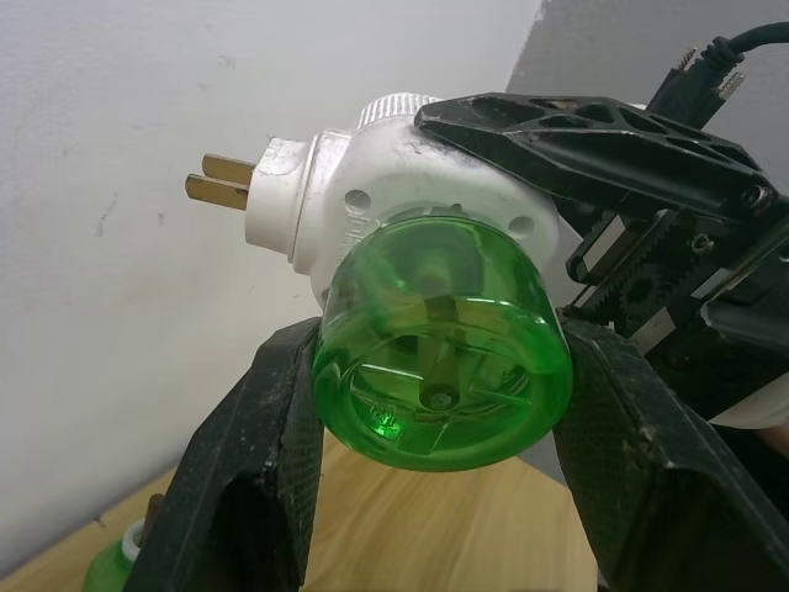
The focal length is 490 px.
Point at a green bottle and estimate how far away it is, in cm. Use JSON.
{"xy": [441, 370], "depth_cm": 7.6}
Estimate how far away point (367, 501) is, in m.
0.341
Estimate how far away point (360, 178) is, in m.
0.094
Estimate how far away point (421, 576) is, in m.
0.302
